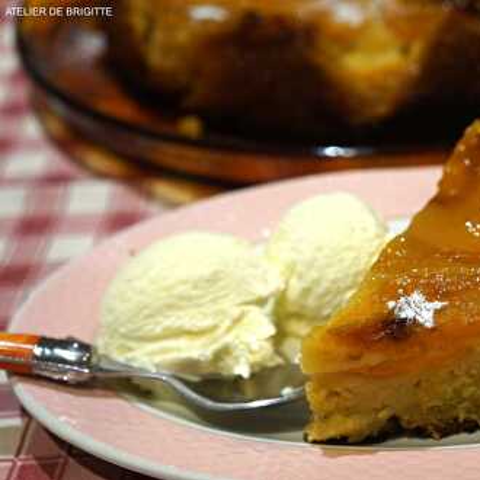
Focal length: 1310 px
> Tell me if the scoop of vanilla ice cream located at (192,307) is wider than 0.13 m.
No
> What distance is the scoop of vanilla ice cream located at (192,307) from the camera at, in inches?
Approx. 15.4 in
